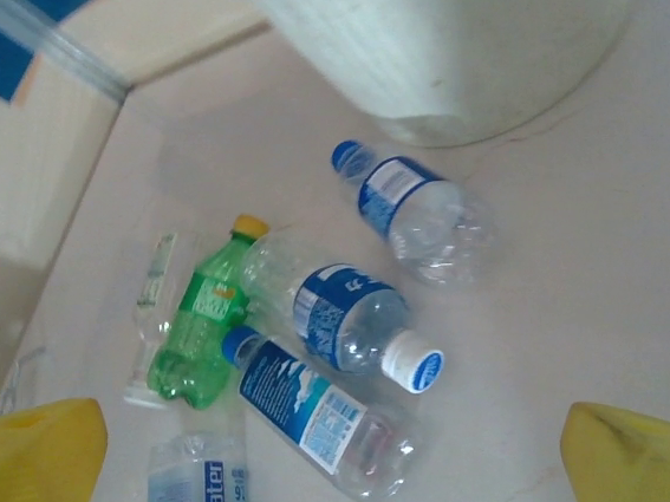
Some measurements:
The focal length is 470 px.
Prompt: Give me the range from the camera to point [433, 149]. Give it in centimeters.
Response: Close to 36.2 cm.

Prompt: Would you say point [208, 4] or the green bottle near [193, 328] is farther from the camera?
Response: I'd go with point [208, 4].

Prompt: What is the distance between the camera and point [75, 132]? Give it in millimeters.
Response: Its depth is about 776 mm.

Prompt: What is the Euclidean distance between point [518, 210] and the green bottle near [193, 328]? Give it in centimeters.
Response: About 24.9 cm apart.

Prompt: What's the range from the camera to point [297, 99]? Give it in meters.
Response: It's about 0.494 m away.

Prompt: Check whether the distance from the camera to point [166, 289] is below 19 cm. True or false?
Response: False.

